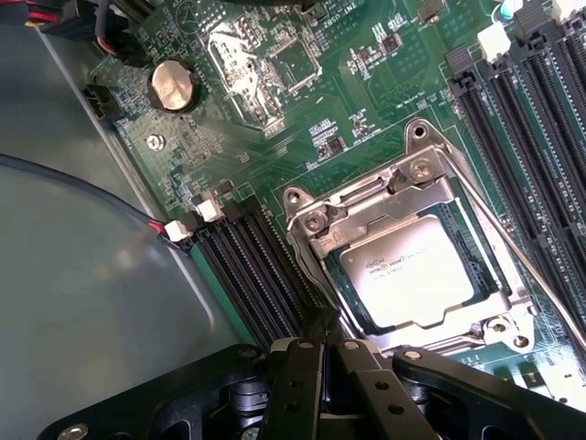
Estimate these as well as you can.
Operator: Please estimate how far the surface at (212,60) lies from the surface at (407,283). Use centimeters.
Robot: ~12.3 centimeters
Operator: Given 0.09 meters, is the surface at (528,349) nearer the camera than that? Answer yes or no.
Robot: no
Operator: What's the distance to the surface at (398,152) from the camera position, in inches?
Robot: ~5.5 inches
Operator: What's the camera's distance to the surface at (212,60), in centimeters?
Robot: ~15.1 centimeters
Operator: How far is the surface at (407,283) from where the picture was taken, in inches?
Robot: ~5.7 inches
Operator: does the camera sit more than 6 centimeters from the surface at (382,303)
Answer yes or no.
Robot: yes
